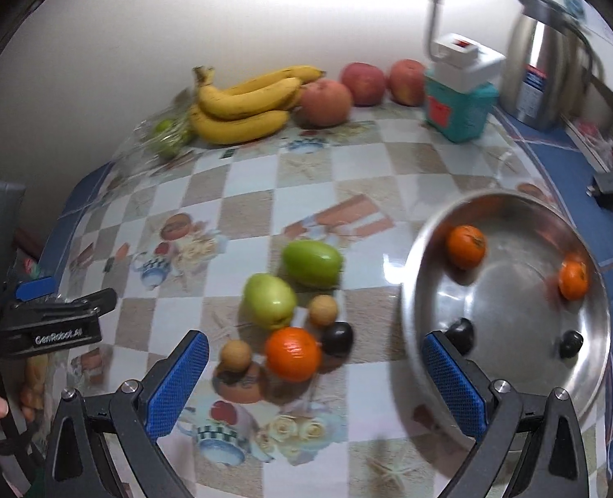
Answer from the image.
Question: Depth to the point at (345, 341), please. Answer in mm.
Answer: 165

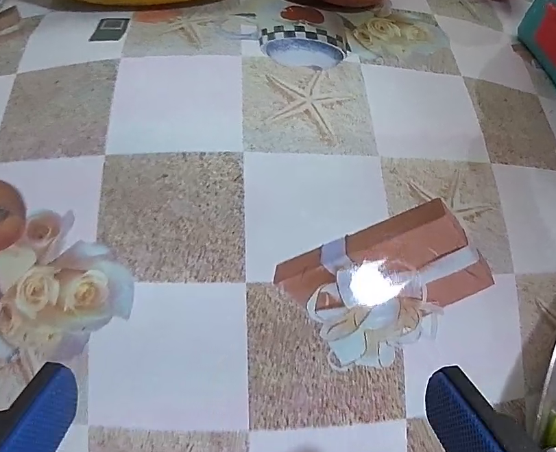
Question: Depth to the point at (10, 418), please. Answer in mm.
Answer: 72

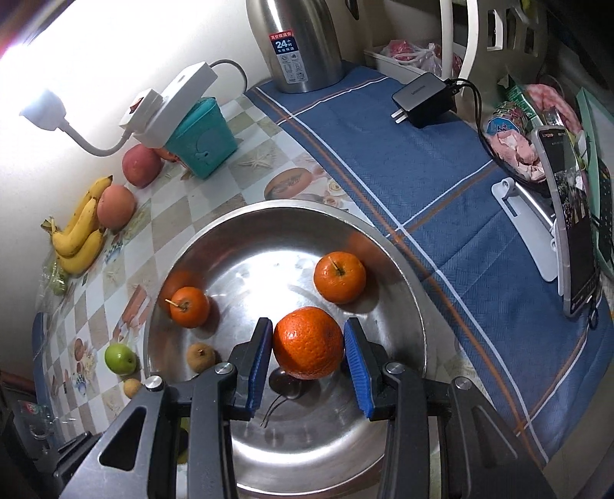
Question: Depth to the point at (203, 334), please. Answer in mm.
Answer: 197

